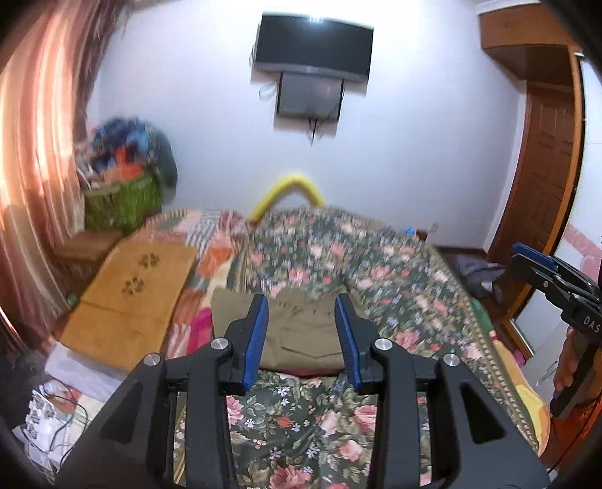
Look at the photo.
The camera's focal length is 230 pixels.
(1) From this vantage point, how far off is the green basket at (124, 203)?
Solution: 107.8 centimetres
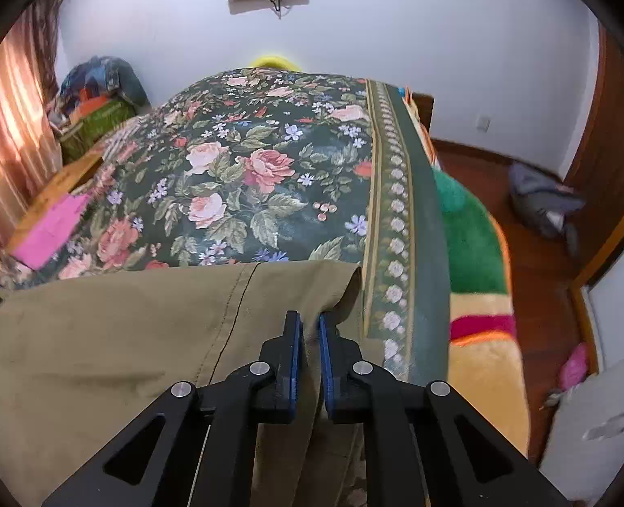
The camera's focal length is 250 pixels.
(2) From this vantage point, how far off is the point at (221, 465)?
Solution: 3.7 centimetres
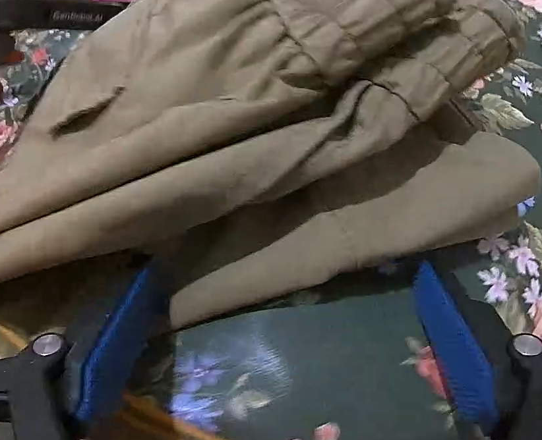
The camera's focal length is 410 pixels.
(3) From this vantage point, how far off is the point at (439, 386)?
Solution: 10.1 centimetres
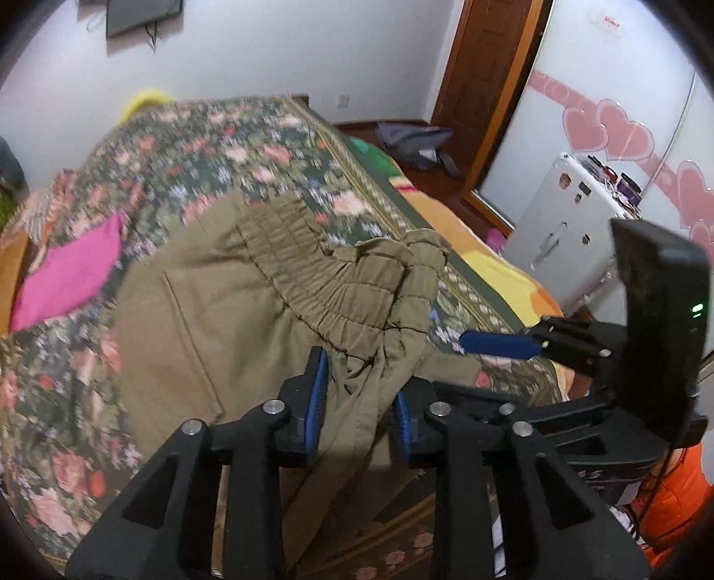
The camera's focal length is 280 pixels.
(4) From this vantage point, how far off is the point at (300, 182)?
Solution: 39.3 centimetres
